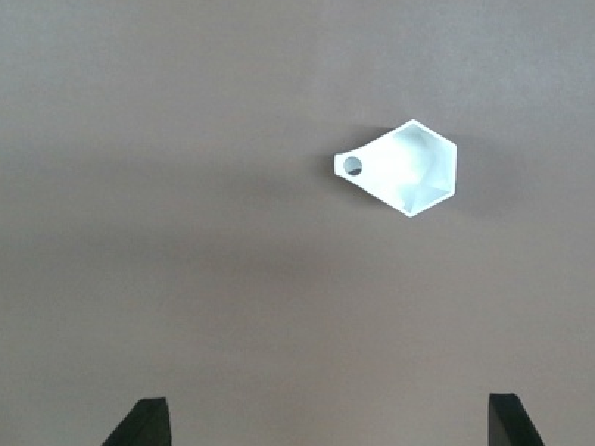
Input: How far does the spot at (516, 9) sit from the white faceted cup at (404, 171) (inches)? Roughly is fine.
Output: 8in
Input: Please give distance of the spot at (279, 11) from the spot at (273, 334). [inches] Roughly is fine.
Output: 14in
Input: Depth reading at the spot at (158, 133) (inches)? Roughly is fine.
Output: 25in
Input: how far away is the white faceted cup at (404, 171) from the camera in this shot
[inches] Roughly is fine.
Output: 23in
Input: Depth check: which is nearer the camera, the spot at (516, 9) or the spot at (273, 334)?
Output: The spot at (516, 9)
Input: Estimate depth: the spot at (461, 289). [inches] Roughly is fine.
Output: 24in
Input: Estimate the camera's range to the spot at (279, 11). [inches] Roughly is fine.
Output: 23in
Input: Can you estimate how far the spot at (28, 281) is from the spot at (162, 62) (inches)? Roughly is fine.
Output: 12in
